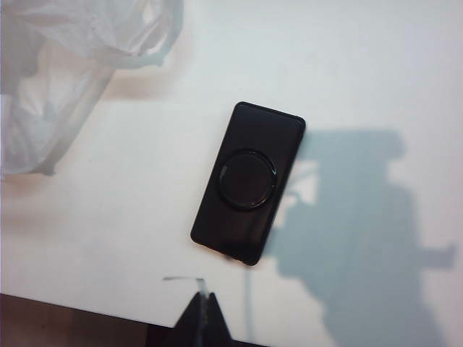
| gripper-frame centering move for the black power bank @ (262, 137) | Right 3 cm, down 5 cm. |
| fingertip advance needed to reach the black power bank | 21 cm. |
